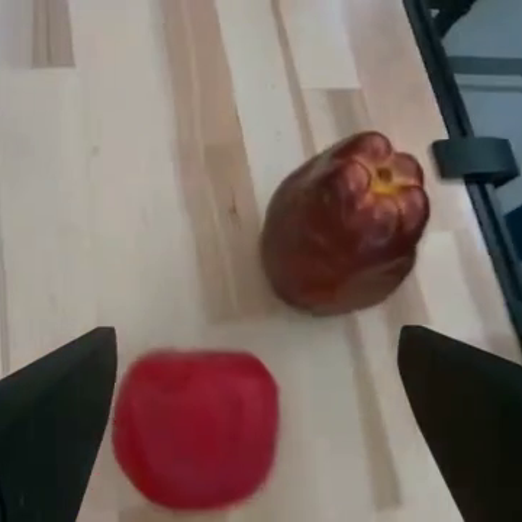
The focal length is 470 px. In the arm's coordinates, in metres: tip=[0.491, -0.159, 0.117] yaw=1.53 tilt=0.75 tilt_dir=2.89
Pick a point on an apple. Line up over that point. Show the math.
Apple: pixel (195, 429)
Going straight down, the gripper lands at: (216, 386)
Offset right in the picture ≈ -0.007 m
Offset up in the picture ≈ -0.015 m
Picture right, in the arm's axes = (cos(yaw), sin(yaw)) = (cos(1.53), sin(1.53)) = (0.041, 0.999)
Picture up, in the arm's axes = (-sin(yaw), cos(yaw)) = (-0.999, 0.041)
Move = offset right × picture right + offset up × picture up = -0.007 × (0.041, 0.999) + (-0.015) × (-0.999, 0.041) = (0.015, -0.008) m
Target = tip + move = (0.491, -0.159) + (0.015, -0.008) = (0.506, -0.167) m
Length of the move = √(0.015² + (-0.008)²) = 0.017 m
Lined up to begin with (within 0.02 m)? 0.017 < 0.02, so yes
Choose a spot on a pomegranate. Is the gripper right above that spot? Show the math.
Pomegranate: pixel (344, 224)
Going straight down, the gripper lands at: (216, 386)
Offset right in the picture ≈ 0.049 m
Offset up in the picture ≈ 0.062 m
Picture right, in the arm's axes = (cos(yaw), sin(yaw)) = (cos(1.53), sin(1.53)) = (0.041, 0.999)
Picture up, in the arm's axes = (-sin(yaw), cos(yaw)) = (-0.999, 0.041)
Move = offset right × picture right + offset up × picture up = 0.049 × (0.041, 0.999) + 0.062 × (-0.999, 0.041) = (-0.060, 0.051) m
Target = tip + move = (0.491, -0.159) + (-0.060, 0.051) = (0.431, -0.108) m
Length of the move = √((-0.060)² + 0.051²) = 0.079 m
Lined up (within 0.02 m)? 0.079 ≥ 0.02, so no
